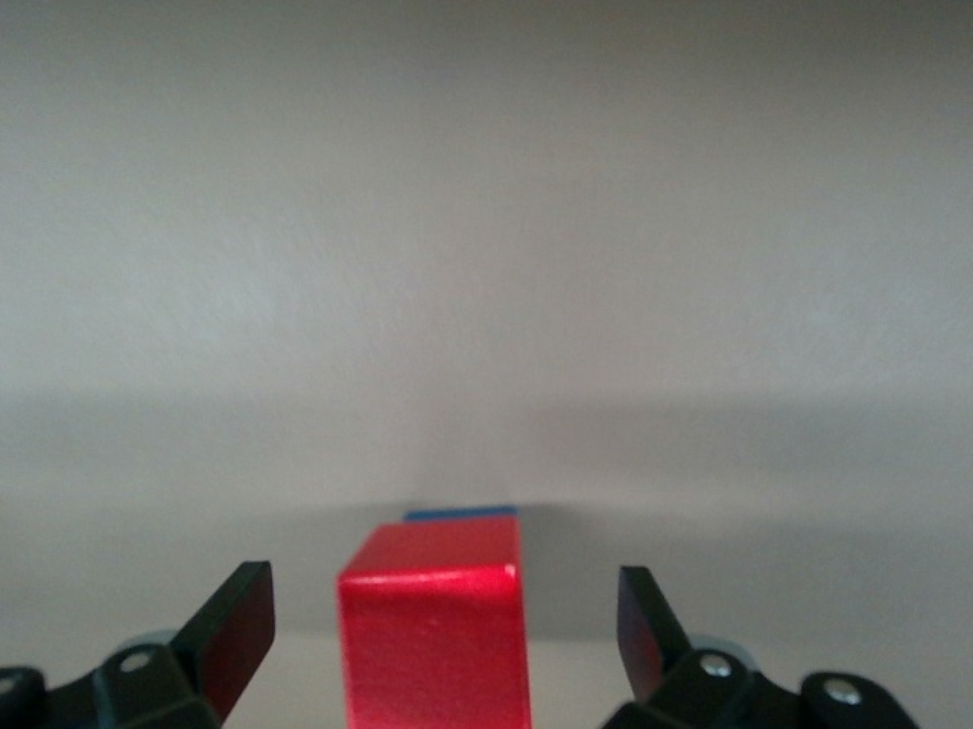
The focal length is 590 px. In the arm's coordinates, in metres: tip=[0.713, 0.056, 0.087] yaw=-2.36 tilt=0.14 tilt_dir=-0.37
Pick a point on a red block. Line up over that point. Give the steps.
Red block: pixel (437, 641)
Spot straight below the gripper: (452, 578)
Gap right in the image ~ -0.005 m
Gap up in the image ~ -0.018 m
Image right, in the arm's axes = (cos(yaw), sin(yaw)) = (cos(-2.36), sin(-2.36)) = (-0.710, -0.704)
Image up, in the arm's axes = (-sin(yaw), cos(yaw)) = (0.704, -0.710)
Move = gap right * image right + gap up * image up = -0.005 * (-0.710, -0.704) + (-0.018) * (0.704, -0.710) = (-0.009, 0.016) m
Target = tip + move = (0.713, 0.056) + (-0.009, 0.016) = (0.704, 0.072) m
Distance to move = sqrt((-0.009)**2 + 0.016**2) = 0.018 m
Lined up to begin with (within 0.02 m)? 0.018 < 0.02, so yes
